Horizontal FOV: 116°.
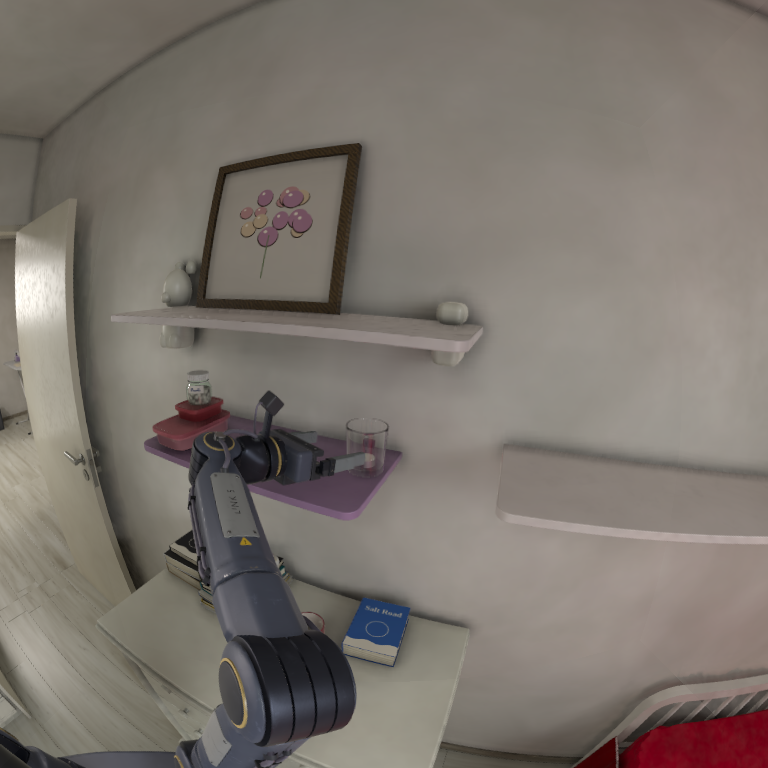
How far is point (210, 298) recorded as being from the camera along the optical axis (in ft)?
2.71

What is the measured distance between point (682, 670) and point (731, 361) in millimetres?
987

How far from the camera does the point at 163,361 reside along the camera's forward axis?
1015 millimetres

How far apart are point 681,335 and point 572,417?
27.9 cm

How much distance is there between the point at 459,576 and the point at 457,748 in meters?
1.07

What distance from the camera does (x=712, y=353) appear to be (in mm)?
548

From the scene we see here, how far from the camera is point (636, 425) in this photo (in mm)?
635

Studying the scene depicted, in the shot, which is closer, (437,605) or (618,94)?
(618,94)

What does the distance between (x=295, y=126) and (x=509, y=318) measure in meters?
0.65

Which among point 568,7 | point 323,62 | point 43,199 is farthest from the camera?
point 43,199

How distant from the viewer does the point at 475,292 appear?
69.0cm

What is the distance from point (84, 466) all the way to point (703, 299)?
6.594 feet

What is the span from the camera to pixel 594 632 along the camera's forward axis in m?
0.75

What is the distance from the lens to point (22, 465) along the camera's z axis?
8.821ft

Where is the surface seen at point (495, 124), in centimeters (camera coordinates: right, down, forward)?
(21.6, -50.3, 59.4)

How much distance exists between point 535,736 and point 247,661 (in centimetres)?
151.1

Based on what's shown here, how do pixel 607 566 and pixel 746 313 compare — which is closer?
pixel 746 313

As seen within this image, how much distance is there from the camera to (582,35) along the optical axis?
0.47 metres

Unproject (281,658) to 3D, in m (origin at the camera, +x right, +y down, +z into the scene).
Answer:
(-0.072, 0.193, 0.212)

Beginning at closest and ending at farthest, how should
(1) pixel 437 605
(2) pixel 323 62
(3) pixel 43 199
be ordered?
(2) pixel 323 62 → (1) pixel 437 605 → (3) pixel 43 199

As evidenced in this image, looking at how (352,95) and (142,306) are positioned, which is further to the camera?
(142,306)

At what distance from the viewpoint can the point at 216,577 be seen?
0.29 metres

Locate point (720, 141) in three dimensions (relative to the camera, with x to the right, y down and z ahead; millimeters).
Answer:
(678, -489, 432)
